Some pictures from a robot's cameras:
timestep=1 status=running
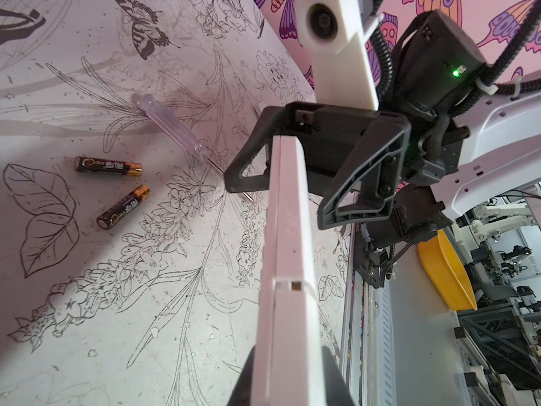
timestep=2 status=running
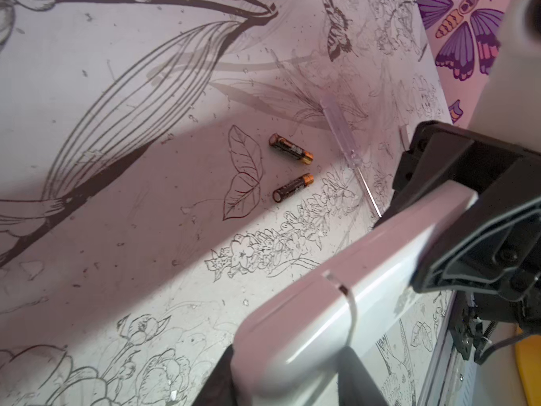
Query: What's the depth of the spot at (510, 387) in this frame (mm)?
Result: 535
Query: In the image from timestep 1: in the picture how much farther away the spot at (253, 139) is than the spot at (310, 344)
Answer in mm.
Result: 138
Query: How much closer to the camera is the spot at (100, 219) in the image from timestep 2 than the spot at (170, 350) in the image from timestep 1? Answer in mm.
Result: 55
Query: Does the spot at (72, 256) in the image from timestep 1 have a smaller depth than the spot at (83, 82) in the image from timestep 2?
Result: no
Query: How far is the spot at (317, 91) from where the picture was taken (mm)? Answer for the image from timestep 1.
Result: 214
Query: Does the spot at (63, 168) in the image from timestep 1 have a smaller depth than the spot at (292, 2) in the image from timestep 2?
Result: yes
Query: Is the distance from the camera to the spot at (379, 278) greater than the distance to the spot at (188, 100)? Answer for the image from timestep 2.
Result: no
